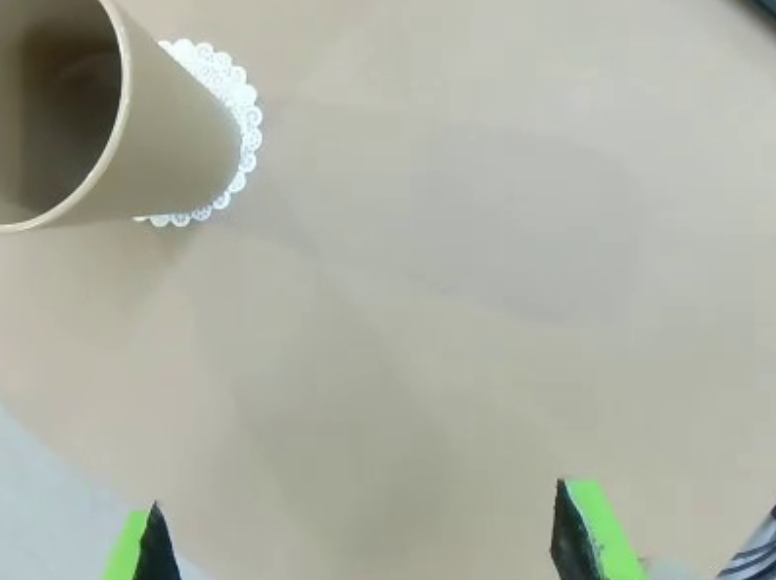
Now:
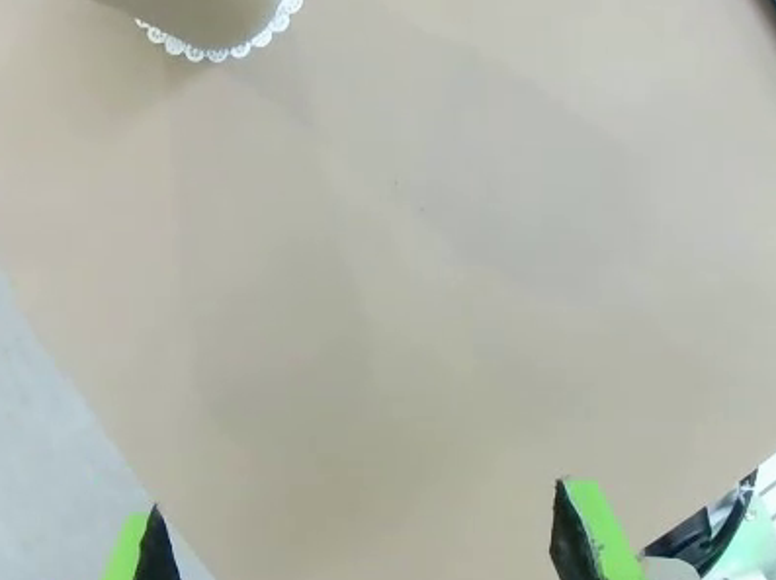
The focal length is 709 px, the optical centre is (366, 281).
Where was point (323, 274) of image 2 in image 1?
[372, 381]
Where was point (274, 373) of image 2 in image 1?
[359, 486]
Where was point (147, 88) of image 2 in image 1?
[149, 265]
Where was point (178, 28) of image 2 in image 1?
[157, 207]
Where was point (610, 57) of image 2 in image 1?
[567, 76]
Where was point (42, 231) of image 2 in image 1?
[101, 426]
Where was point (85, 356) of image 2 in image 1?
[180, 526]
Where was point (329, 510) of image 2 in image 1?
out of view
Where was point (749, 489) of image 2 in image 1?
out of view
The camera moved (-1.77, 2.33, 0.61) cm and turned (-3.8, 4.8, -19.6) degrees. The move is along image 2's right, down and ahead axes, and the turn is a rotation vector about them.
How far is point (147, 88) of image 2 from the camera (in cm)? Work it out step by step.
Match in image 1: (149, 265)
Lens distortion: too large to triangulate
Estimated depth ≈ 32.8 cm
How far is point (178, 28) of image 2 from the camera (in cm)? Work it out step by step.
Match in image 1: (157, 207)
Lens distortion: too large to triangulate
Estimated depth ≈ 26.8 cm
